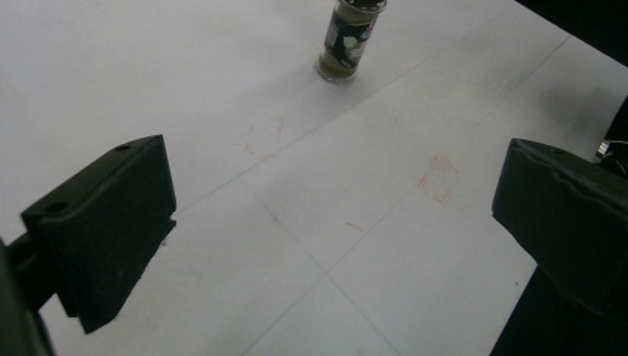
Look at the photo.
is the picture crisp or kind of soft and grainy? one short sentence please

it's a bit soft and grainy.

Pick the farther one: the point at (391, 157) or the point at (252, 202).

the point at (391, 157)

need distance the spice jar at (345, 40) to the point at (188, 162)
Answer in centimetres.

about 16.2 centimeters

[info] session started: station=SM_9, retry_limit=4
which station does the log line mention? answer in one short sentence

the log line gives the station as SM_9.

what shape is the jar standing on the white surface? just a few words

a slim upright cylinder

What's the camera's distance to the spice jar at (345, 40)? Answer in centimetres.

about 27.1 centimeters

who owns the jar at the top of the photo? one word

unknown

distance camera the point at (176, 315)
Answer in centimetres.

about 17.6 centimeters

